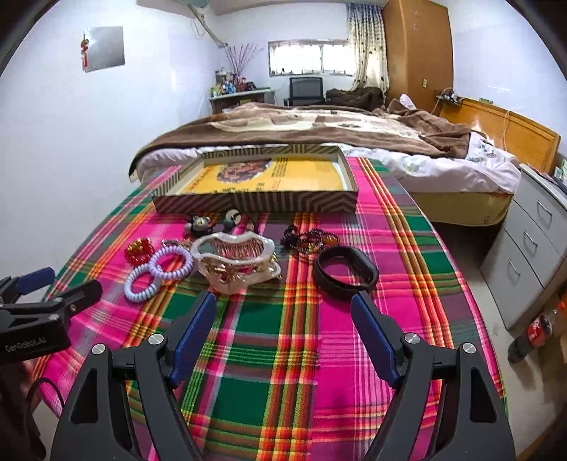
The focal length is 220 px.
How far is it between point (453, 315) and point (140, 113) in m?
2.057

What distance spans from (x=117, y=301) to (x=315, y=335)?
21.7cm

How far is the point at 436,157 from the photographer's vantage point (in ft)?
2.291

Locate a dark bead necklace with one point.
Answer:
[310,239]

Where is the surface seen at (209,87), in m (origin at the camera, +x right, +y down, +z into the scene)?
(-0.913, -1.902, 2.176)

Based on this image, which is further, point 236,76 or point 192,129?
point 236,76

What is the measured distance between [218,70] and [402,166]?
286.4 cm

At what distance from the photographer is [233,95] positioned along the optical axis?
2.226 m

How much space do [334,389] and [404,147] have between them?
0.949 meters

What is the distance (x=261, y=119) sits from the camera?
1065 millimetres

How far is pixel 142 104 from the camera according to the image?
128.3 cm

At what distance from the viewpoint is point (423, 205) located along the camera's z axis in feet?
2.272

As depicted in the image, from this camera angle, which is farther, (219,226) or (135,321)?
(219,226)

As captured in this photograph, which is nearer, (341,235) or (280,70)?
(341,235)

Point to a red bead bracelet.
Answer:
[139,250]

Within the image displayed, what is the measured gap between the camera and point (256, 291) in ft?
0.664

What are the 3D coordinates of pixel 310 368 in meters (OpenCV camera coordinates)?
(0.022, 0.097, 0.139)

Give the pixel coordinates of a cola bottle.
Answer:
(535,330)

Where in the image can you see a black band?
(346, 270)

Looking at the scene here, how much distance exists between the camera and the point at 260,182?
38.2cm

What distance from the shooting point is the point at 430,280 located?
0.191 metres

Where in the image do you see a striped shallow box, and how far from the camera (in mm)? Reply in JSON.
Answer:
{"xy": [255, 204], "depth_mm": 303}
